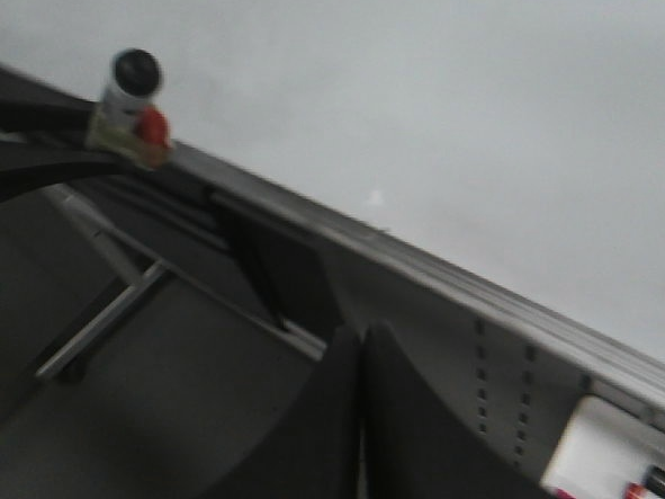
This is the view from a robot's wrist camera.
> Is the held marker at (129, 98) left or right of the gripper, and by how much?
Left: 81 millimeters
> Determine whether the ledge at (449, 279) is within 380 millimeters of the end-effector fingertips. True or false?
True
> Does the TCP fall short of the held marker at (129, 98) after 68 millimeters along its heading? True or false?
True
